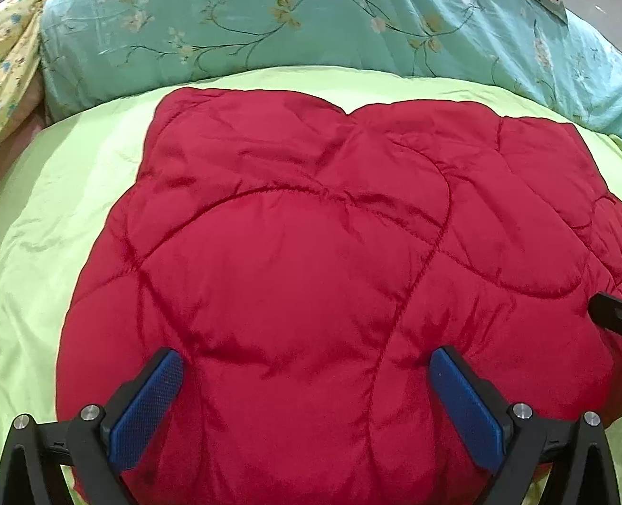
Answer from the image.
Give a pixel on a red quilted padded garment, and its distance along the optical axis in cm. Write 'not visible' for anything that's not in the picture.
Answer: [320, 257], 12 cm
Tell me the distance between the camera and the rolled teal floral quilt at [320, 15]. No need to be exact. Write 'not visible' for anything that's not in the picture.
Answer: 37 cm
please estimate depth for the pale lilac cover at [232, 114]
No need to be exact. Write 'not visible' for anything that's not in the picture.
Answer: not visible
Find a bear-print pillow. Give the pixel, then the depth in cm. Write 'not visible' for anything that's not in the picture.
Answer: not visible
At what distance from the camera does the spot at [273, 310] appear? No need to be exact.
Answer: 10 cm
